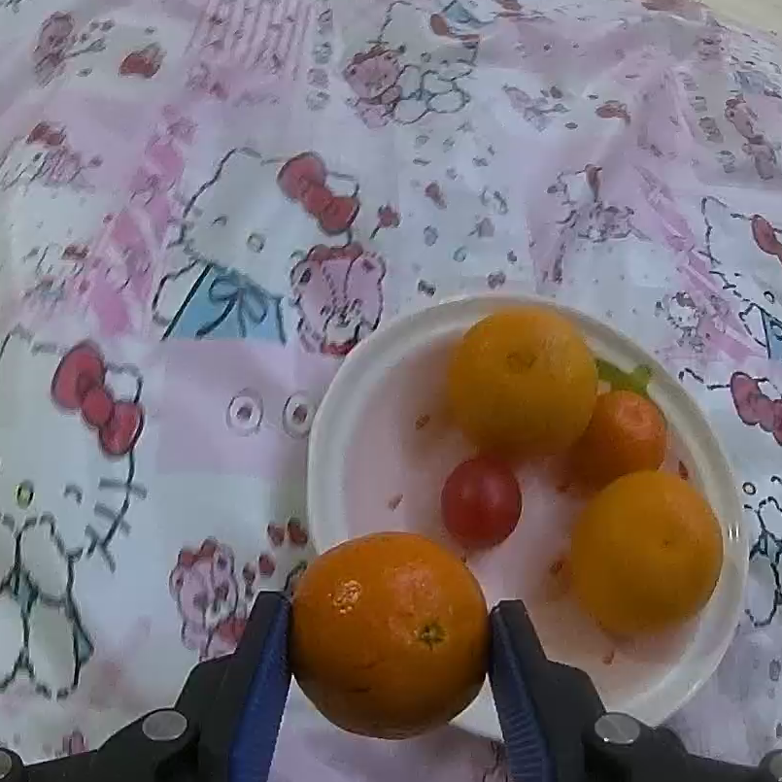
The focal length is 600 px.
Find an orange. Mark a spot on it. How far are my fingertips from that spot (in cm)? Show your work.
Where the fingertips would meet: pixel (387, 620), depth ≈ 13.1 cm
Orange: pixel (390, 632), depth ≈ 10.4 cm
Forward = object depth - fingertip depth = 10.4 - 13.1 = -2.7 cm
Right of the fingertips ≈ 0.1 cm
Down from the fingertips ≈ -0.5 cm
Straight-line distance = √(forward² + right² + down²) = √((-2.7)² + 0.1² + (-0.5)²) = 2.7 cm
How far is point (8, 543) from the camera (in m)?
0.18
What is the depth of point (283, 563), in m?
0.21
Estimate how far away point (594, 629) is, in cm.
23.3
